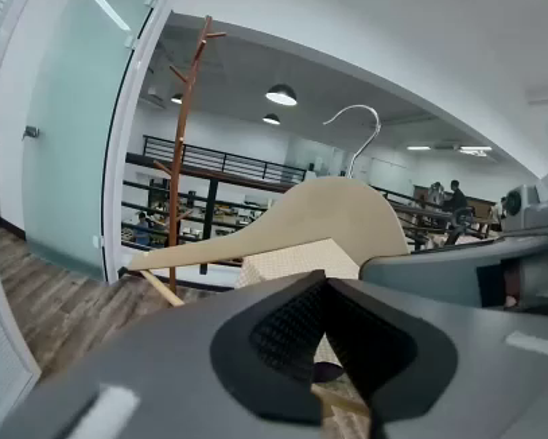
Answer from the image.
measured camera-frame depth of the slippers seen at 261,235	No slippers in this image.
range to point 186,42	375 centimeters.
